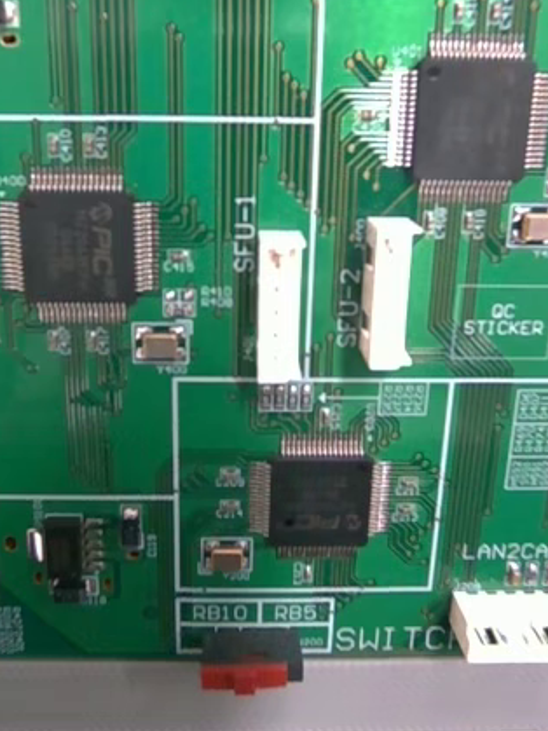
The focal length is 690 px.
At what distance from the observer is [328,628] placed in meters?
0.076

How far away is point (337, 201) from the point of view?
0.059m

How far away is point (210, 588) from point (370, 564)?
0.017 meters

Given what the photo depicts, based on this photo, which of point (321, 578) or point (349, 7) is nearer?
point (349, 7)

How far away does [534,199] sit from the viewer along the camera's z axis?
61mm

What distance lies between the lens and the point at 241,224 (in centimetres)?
6.0

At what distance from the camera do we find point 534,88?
0.057m

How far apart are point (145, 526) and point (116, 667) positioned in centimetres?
1.8

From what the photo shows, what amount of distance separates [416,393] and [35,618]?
0.151ft

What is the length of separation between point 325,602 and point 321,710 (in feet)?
0.047

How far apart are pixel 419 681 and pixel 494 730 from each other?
12mm

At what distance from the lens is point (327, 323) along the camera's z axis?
6.3cm

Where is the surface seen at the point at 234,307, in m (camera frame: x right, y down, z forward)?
(-0.004, -0.005, 0.062)

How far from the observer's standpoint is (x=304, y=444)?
0.068 m

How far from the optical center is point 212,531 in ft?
0.233

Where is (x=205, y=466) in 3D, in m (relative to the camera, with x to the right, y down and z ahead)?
(-0.007, 0.010, 0.068)

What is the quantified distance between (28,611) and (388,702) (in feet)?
0.133

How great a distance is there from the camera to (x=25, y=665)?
2.99 inches

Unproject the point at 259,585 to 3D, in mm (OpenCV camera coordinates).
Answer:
(-2, 23, 74)

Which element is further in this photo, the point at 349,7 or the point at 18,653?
the point at 18,653
